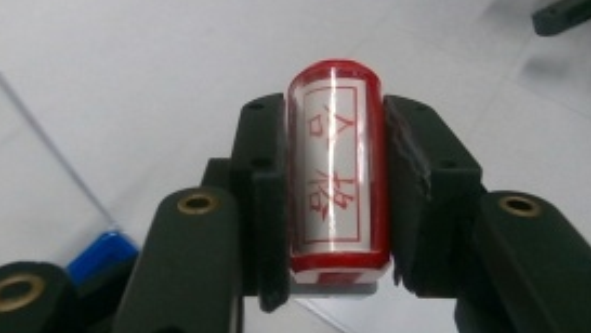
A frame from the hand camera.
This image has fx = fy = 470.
Out of the surface at [7, 29] and the surface at [466, 277], closest to the camera is the surface at [466, 277].
How much farther the surface at [133, 195] is than the surface at [340, 331] from the camera: 1.4 in.
Measured from the camera, the surface at [152, 139] is 10.4 in away.
The distance from the camera to the surface at [371, 225] comes out to 3.9 in.
In the real scene, the surface at [371, 225] and the surface at [369, 152] are separated by 0.6 in, point to point.
The direct distance between the surface at [7, 29] and the surface at [152, 139] works out to 5.6 in.
